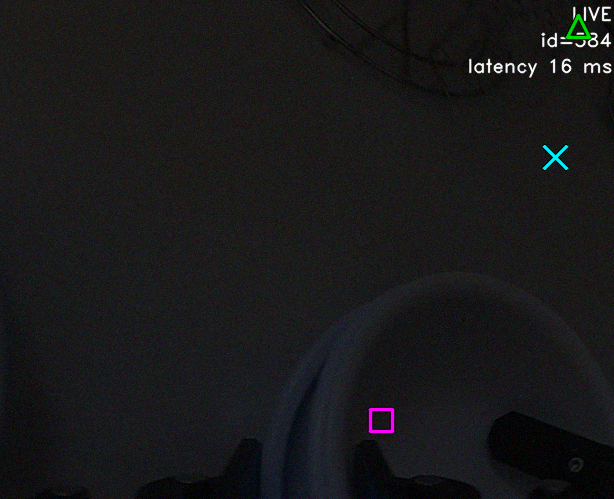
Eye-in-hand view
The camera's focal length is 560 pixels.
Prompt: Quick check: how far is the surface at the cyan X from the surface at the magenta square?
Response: 22.5 centimetres

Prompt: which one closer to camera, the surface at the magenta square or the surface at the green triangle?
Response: the surface at the magenta square

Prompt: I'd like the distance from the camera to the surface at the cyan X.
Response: 32.0 centimetres

